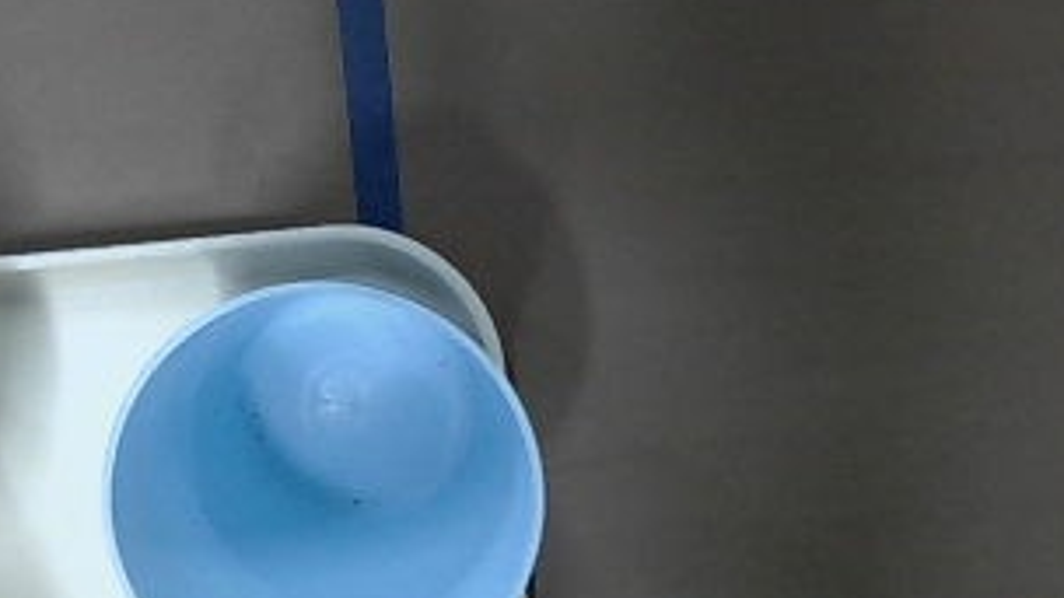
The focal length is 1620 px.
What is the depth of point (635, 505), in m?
0.37
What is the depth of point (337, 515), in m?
0.36
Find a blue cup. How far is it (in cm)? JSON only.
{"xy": [323, 452], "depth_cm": 36.6}
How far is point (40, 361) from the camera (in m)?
0.36
